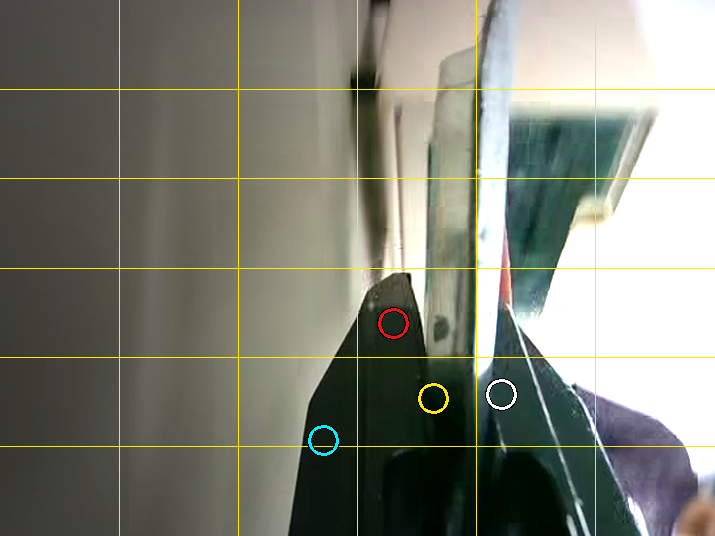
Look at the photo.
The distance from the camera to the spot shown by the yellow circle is 6.4 cm.
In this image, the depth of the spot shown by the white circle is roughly 6.2 cm.
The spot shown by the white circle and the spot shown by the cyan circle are 2.2 cm apart.
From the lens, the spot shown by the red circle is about 7.4 cm away.
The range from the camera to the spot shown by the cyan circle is 6.1 cm.
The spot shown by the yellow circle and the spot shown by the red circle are 1.4 cm apart.
